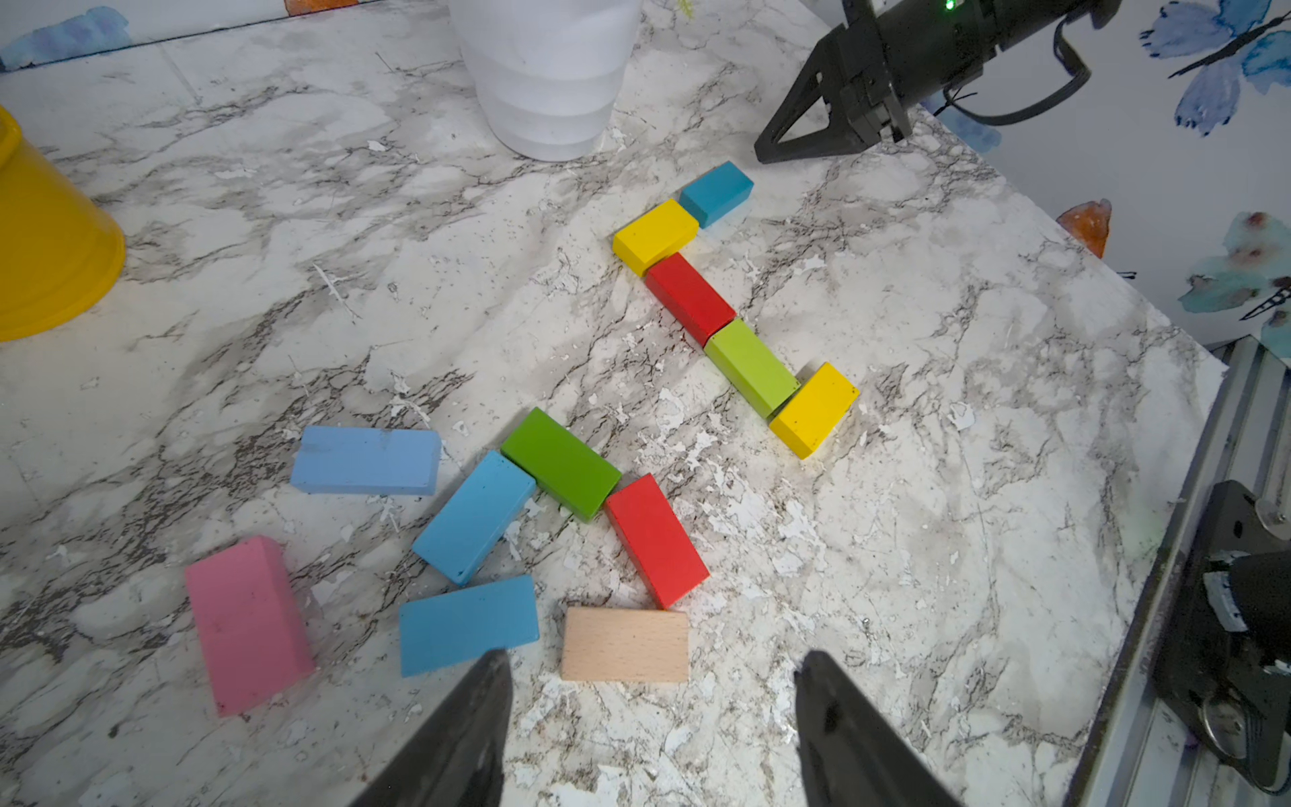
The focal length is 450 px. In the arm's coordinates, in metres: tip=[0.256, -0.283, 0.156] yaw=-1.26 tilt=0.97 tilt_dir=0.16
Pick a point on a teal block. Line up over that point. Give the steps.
Teal block: pixel (717, 192)
Going straight down, the gripper lands at: (591, 665)
Error right in the picture ≈ 0.080 m
Error up in the picture ≈ 0.304 m
Picture right, in the arm's axes = (cos(yaw), sin(yaw)) = (cos(-1.26), sin(-1.26)) = (0.306, -0.952)
Picture up, in the arm's axes = (-sin(yaw), cos(yaw)) = (0.952, 0.306)
Move = error right × picture right + error up × picture up = 0.080 × (0.306, -0.952) + 0.304 × (0.952, 0.306) = (0.314, 0.017) m
New position = tip + move = (0.256, -0.283) + (0.314, 0.017) = (0.570, -0.266) m
Length of the move = √(0.314² + 0.017²) = 0.314 m
Lined up before moving (within 0.02 m)? 0.314 ≥ 0.02, so no
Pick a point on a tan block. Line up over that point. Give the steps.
Tan block: pixel (626, 643)
Going straight down, the gripper lands at: (591, 665)
Error right in the picture ≈ 0.015 m
Error up in the picture ≈ 0.009 m
Picture right, in the arm's axes = (cos(yaw), sin(yaw)) = (cos(-1.26), sin(-1.26)) = (0.306, -0.952)
Picture up, in the arm's axes = (-sin(yaw), cos(yaw)) = (0.952, 0.306)
Move = error right × picture right + error up × picture up = 0.015 × (0.306, -0.952) + 0.009 × (0.952, 0.306) = (0.013, -0.012) m
New position = tip + move = (0.256, -0.283) + (0.013, -0.012) = (0.269, -0.295) m
Length of the move = √(0.013² + (-0.012)²) = 0.018 m
Lined up before moving (within 0.02 m)? 0.018 < 0.02, so yes
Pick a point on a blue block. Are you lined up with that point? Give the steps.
Blue block: pixel (466, 623)
Going straight down, the gripper lands at: (591, 665)
Error right in the picture ≈ -0.057 m
Error up in the picture ≈ 0.016 m
Picture right, in the arm's axes = (cos(yaw), sin(yaw)) = (cos(-1.26), sin(-1.26)) = (0.306, -0.952)
Picture up, in the arm's axes = (-sin(yaw), cos(yaw)) = (0.952, 0.306)
Move = error right × picture right + error up × picture up = -0.057 × (0.306, -0.952) + 0.016 × (0.952, 0.306) = (-0.002, 0.059) m
New position = tip + move = (0.256, -0.283) + (-0.002, 0.059) = (0.254, -0.224) m
Length of the move = √((-0.002)² + 0.059²) = 0.059 m
Lined up (within 0.02 m)? 0.059 ≥ 0.02, so no
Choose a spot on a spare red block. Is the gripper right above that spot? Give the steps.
Spare red block: pixel (655, 540)
Going straight down, the gripper lands at: (591, 665)
Error right in the picture ≈ 0.030 m
Error up in the picture ≈ 0.053 m
Picture right, in the arm's axes = (cos(yaw), sin(yaw)) = (cos(-1.26), sin(-1.26)) = (0.306, -0.952)
Picture up, in the arm's axes = (-sin(yaw), cos(yaw)) = (0.952, 0.306)
Move = error right × picture right + error up × picture up = 0.030 × (0.306, -0.952) + 0.053 × (0.952, 0.306) = (0.060, -0.012) m
New position = tip + move = (0.256, -0.283) + (0.060, -0.012) = (0.316, -0.295) m
Length of the move = √(0.060² + (-0.012)²) = 0.061 m
Lined up (within 0.02 m)? 0.061 ≥ 0.02, so no
